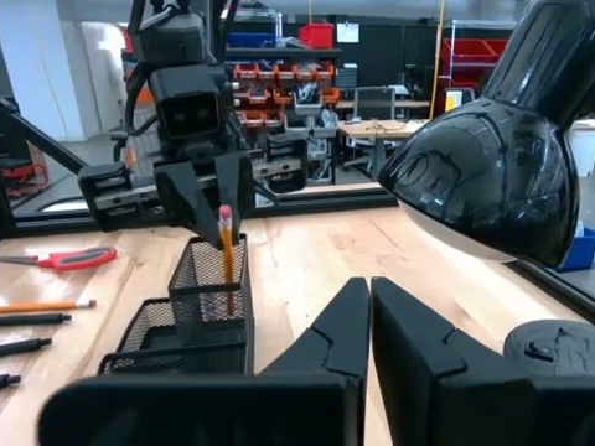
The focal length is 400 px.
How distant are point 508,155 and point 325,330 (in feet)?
0.631

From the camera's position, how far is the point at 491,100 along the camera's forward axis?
0.762 ft

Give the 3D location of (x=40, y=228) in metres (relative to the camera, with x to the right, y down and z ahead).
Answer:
(-0.409, 0.009, 0.666)

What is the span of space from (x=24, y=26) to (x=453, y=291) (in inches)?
196.60

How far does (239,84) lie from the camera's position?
2.187m

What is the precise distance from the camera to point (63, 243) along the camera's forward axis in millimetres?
631

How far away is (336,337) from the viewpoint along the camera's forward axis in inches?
2.74

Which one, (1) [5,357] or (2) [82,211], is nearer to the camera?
(1) [5,357]

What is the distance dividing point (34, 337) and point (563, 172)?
0.473 meters

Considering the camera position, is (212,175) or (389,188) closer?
(389,188)

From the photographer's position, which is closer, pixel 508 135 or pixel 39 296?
pixel 508 135

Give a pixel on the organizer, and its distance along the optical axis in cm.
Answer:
(184, 327), 33.1 cm

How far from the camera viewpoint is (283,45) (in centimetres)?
219.9

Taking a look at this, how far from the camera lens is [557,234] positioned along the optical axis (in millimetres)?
213

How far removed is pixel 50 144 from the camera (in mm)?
635

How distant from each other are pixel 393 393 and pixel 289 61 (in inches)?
88.50

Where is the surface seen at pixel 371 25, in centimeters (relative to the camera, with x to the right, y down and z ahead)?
(67.7, -179.8, 358.6)

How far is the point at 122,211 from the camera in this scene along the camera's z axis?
33.9 cm
